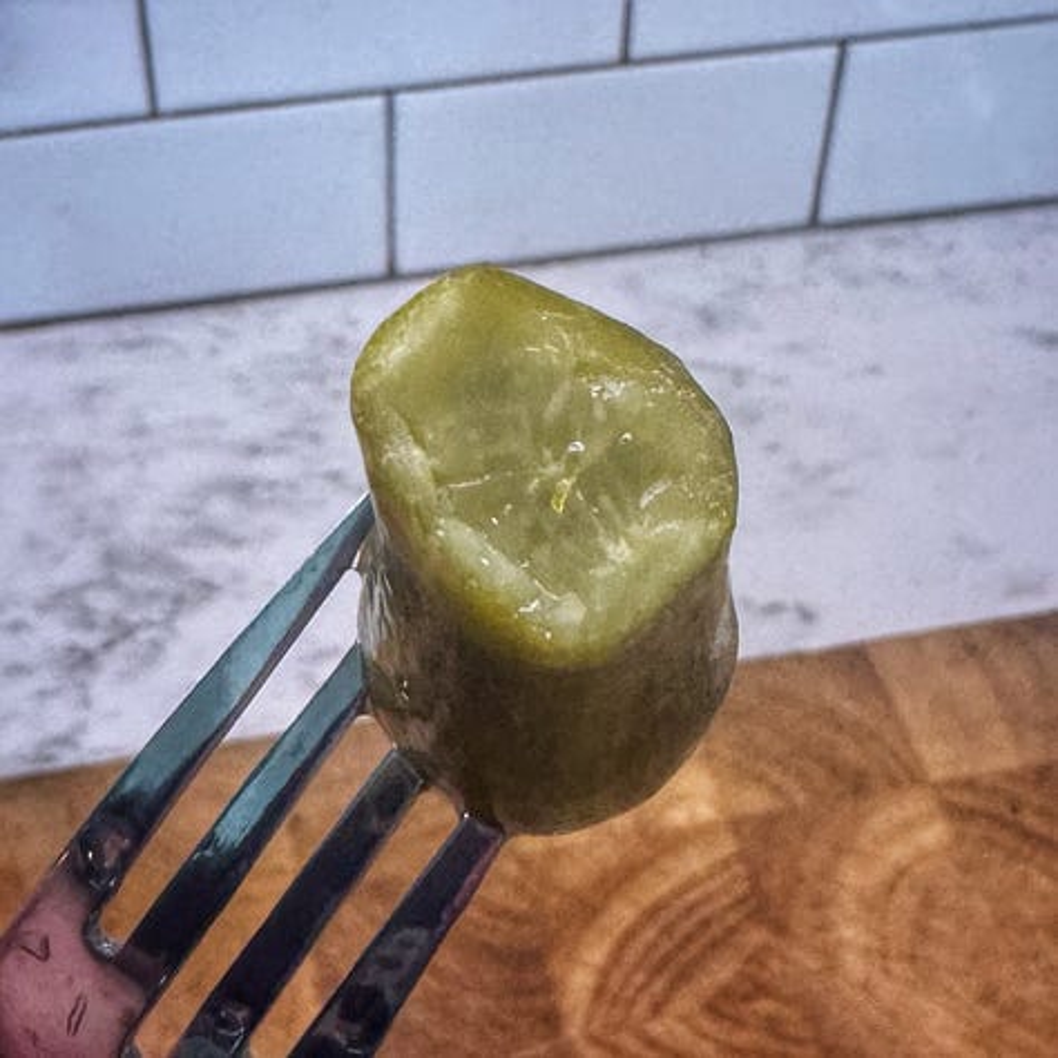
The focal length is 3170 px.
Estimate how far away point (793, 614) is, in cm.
96.2
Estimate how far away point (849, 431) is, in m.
1.043
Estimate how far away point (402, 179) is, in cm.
107.1
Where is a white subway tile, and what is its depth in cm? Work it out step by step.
Location: (610, 157)
Opposite edges: (396, 193), (820, 126)
Size in pixels = √((820 − 396)² + (193 − 126)²) = 429 px
Actual size ≈ 14.8 cm
Distance from the camera = focal length × actual size ÷ size in pixels = 3170 × 14.8 ÷ 429 = 109.4 cm
